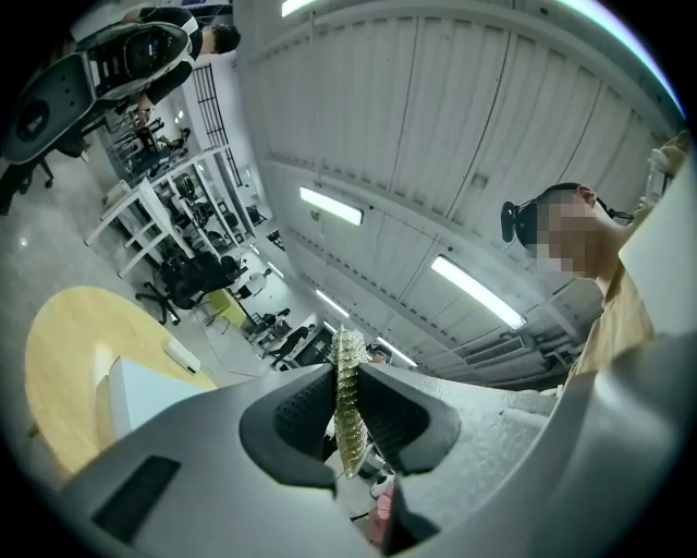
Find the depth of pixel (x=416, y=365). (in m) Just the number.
3.935

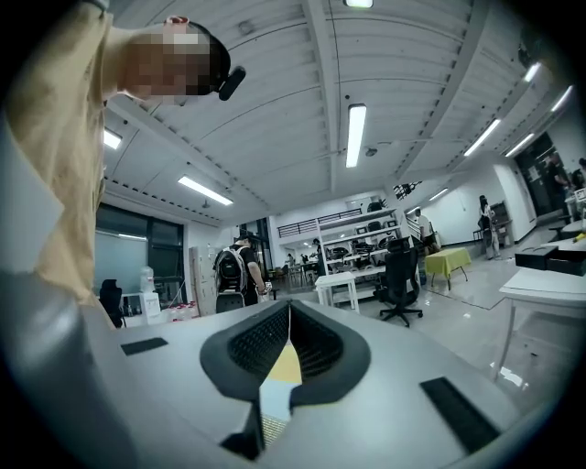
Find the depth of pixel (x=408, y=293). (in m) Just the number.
1.349

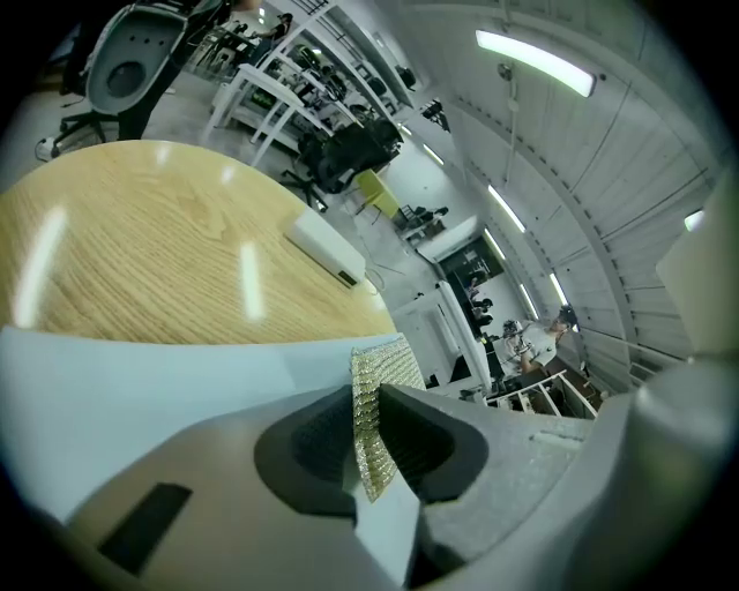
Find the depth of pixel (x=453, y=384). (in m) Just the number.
0.862

